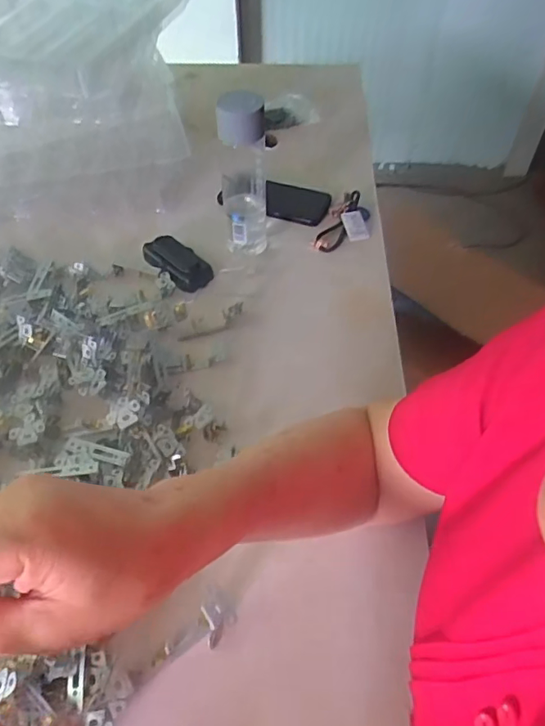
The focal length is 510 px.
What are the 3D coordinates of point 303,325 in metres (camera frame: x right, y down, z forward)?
(0.038, -0.047, 0.638)

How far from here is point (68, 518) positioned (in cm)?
21.9

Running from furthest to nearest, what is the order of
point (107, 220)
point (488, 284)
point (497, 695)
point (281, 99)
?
point (488, 284) → point (281, 99) → point (107, 220) → point (497, 695)

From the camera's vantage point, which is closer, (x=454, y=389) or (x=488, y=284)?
(x=454, y=389)

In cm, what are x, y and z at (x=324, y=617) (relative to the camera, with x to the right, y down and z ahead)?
(4.4, 21.4, 42.7)

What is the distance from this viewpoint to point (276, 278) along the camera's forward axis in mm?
692

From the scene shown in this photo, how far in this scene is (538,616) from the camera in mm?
251

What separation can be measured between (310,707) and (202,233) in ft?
1.915

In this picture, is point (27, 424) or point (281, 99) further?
point (281, 99)

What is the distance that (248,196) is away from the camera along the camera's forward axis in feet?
2.313

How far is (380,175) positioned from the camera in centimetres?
228.7

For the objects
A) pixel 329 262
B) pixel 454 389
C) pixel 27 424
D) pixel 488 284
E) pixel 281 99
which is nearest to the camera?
pixel 454 389

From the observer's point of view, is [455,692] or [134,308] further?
[134,308]

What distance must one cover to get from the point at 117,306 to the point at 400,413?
0.407 meters

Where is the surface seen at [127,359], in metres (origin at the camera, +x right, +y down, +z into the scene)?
(-0.162, -0.004, 0.568)

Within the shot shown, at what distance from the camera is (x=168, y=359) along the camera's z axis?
580 mm

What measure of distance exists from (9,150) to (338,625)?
775 mm

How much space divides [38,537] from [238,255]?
0.577 metres

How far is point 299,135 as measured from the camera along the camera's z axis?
37.35 inches

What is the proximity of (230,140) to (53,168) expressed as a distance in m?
0.282

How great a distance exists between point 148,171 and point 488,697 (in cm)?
73.0

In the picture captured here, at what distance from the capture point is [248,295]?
667 mm

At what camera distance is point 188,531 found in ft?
0.851
